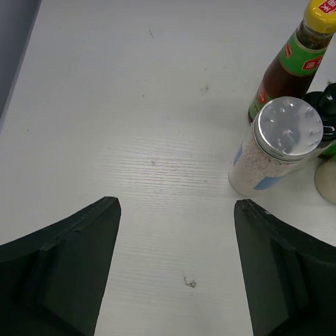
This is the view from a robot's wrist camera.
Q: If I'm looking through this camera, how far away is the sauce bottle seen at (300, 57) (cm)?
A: 24.9 cm
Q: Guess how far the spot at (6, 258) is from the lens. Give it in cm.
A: 6.6 cm
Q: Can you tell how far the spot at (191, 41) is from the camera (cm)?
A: 43.8 cm
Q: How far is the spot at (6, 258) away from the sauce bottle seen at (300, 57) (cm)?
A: 27.5 cm
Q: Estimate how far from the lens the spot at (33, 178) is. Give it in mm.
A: 378 mm
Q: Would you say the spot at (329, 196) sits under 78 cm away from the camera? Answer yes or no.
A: yes
